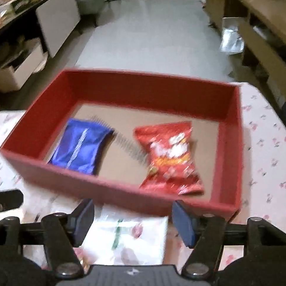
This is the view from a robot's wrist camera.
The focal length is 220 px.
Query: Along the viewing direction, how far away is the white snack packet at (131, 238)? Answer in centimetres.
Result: 20.1 centimeters
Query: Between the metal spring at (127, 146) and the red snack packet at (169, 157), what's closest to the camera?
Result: the red snack packet
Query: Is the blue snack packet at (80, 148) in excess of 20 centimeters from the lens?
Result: yep
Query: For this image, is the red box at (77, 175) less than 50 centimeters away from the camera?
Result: yep
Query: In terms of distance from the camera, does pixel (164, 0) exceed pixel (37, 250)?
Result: yep
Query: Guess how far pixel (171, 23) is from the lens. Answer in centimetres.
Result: 142.9 centimeters
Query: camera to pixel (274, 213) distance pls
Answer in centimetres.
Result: 23.8 centimeters
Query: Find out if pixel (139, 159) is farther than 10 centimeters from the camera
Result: yep
